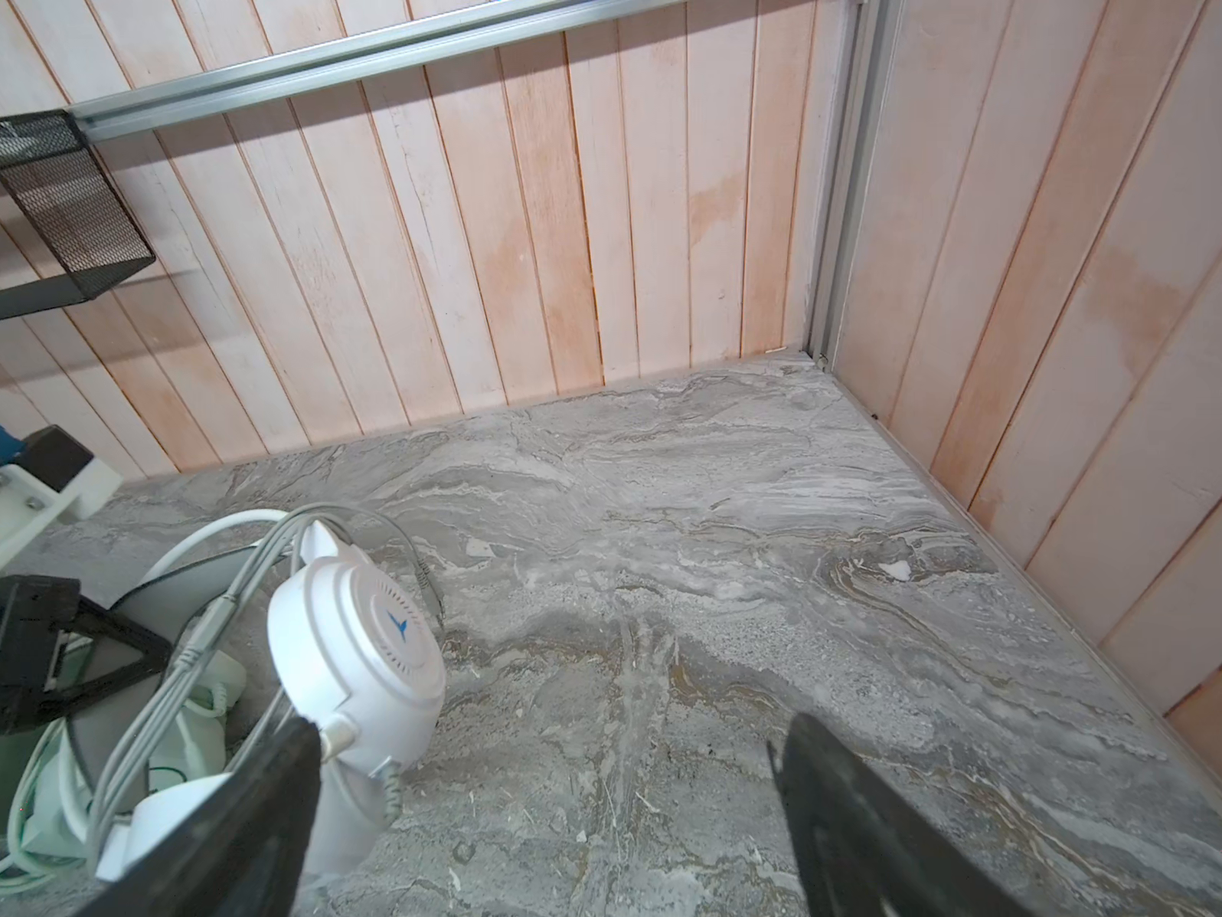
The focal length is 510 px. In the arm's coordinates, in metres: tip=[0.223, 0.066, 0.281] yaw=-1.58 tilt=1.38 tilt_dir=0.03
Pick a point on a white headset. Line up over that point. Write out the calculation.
White headset: pixel (358, 636)
Spot straight below the gripper: below the image
Offset right in the image ≈ -0.094 m
Offset up in the image ≈ 0.082 m
Image right, in the arm's axes = (cos(yaw), sin(yaw)) = (cos(-1.58), sin(-1.58)) = (-0.009, -1.000)
Image up, in the arm's axes = (-sin(yaw), cos(yaw)) = (1.000, -0.009)
Move = offset right · image right + offset up · image up = -0.094 · (-0.009, -1.000) + 0.082 · (1.000, -0.009) = (0.083, 0.093) m
New position = tip + move = (0.223, 0.066) + (0.083, 0.093) = (0.306, 0.159) m
Distance to move = √(0.083² + 0.093²) = 0.125 m
Lined up to begin with (within 0.02 m)? 0.125 ≥ 0.02, so no
